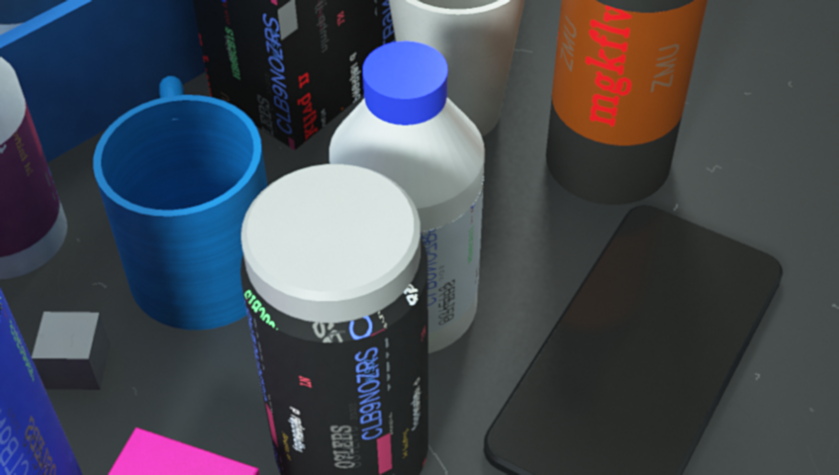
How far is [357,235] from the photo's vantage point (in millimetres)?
383

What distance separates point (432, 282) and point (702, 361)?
0.119 metres

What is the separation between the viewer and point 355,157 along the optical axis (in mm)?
451

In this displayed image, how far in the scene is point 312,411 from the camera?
16.32 inches

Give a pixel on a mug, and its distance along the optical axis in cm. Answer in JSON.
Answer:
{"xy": [179, 173], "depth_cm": 54.6}

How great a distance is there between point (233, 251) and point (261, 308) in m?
0.118

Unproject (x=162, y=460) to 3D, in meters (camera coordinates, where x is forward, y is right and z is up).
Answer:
(0.421, -0.088, -0.076)

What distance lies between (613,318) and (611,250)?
0.037 m

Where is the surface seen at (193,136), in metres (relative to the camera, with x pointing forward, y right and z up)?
(0.530, -0.097, 0.044)

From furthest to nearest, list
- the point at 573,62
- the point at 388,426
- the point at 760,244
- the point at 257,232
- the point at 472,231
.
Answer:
1. the point at 760,244
2. the point at 573,62
3. the point at 472,231
4. the point at 388,426
5. the point at 257,232

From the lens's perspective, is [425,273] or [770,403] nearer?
[425,273]

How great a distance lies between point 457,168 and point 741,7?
0.284 meters

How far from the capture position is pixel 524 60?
63.9 cm

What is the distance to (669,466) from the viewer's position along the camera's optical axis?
0.477 meters

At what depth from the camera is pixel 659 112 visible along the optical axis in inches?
20.96

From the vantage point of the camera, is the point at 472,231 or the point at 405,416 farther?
the point at 472,231

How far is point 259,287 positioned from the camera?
1.249 ft

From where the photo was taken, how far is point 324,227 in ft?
1.263

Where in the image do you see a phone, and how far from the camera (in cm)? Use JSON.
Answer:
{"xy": [637, 354], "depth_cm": 51.1}
